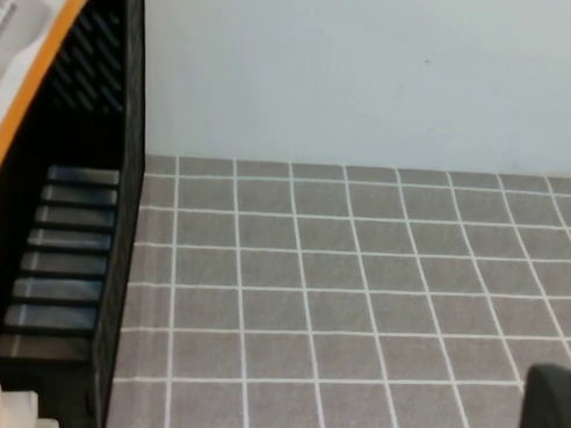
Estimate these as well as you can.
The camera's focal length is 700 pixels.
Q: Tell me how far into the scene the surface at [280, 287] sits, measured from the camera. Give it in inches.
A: 20.5 in
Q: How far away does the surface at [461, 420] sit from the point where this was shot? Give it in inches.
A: 18.3 in
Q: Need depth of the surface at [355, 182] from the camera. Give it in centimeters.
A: 61.9 cm
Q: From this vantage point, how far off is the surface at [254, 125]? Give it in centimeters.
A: 59.6 cm
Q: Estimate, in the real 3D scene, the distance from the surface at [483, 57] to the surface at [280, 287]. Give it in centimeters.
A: 25.1 cm
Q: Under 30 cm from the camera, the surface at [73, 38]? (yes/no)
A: No
